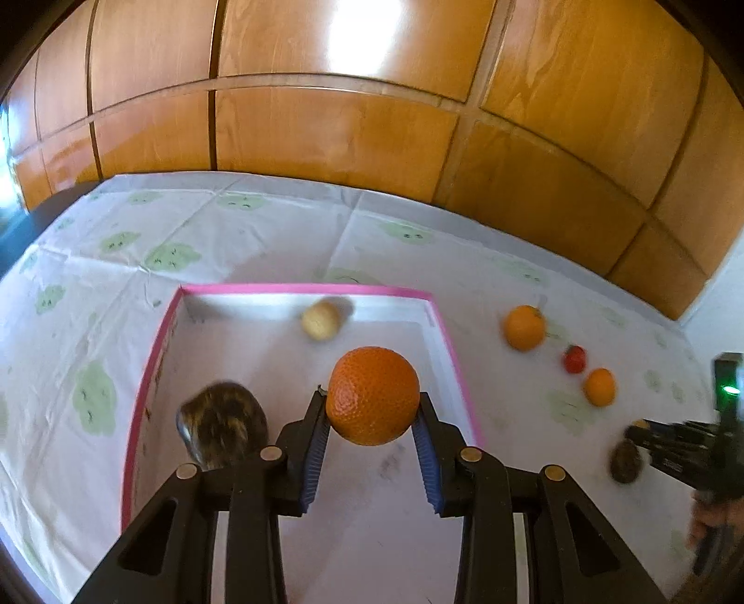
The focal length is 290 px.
Which direction, right or left, gets the red cherry tomato located at column 574, row 357 over to the tan round fruit located at column 321, row 319?
(A) left
(B) right
(A) left
Is the tan round fruit located at column 321, row 319 under 1.4 cm wide?
(A) No
(B) Yes
(A) No
